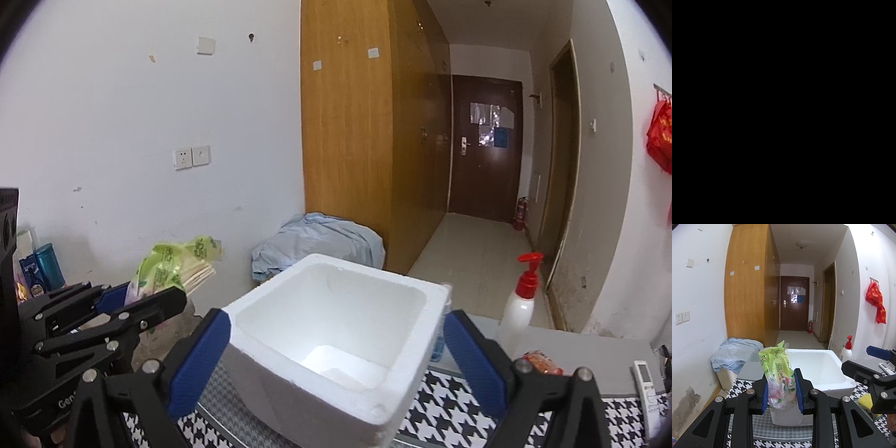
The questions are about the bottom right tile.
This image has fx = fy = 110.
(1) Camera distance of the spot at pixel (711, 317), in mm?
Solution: 1035 mm
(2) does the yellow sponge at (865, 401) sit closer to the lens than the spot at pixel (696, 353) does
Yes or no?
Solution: yes
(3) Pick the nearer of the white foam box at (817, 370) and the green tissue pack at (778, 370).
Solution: the green tissue pack
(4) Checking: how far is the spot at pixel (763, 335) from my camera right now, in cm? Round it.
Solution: 143 cm
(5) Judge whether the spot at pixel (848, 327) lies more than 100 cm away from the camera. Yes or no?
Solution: yes
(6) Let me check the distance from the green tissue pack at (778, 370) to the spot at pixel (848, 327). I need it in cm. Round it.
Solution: 171 cm
